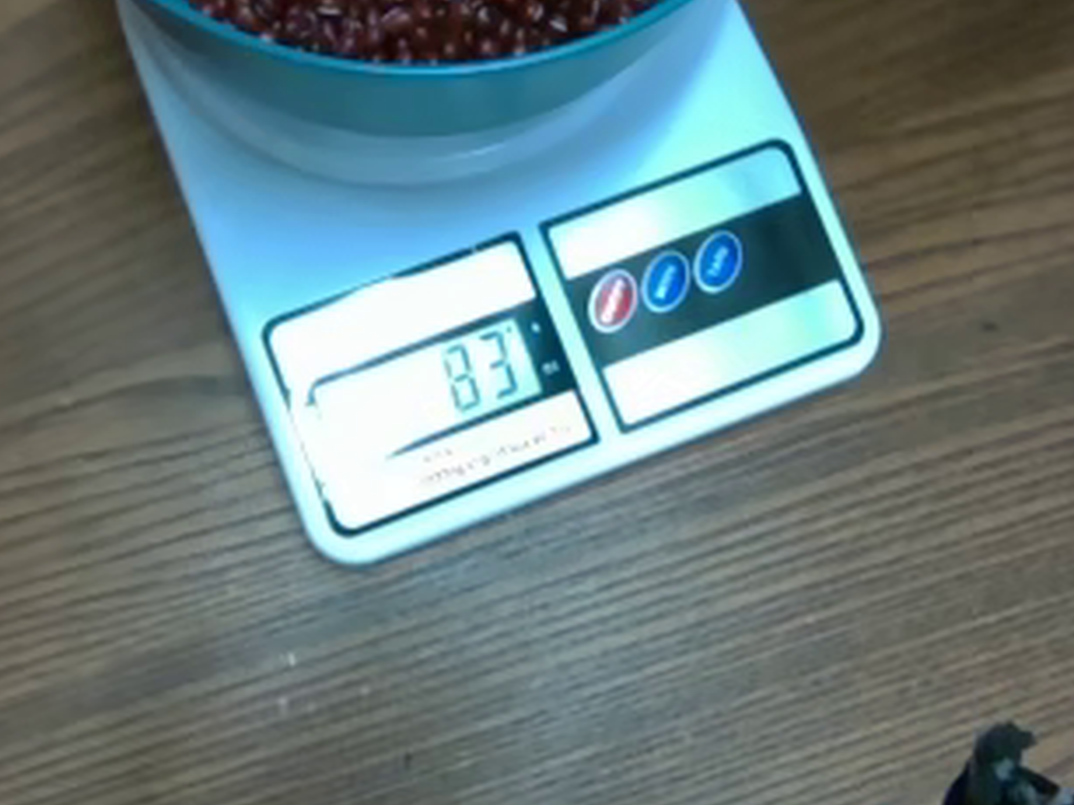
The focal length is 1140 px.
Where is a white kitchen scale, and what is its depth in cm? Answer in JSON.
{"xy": [547, 292], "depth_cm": 28.0}
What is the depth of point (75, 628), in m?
0.280
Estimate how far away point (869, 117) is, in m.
0.314
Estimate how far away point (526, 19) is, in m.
0.260
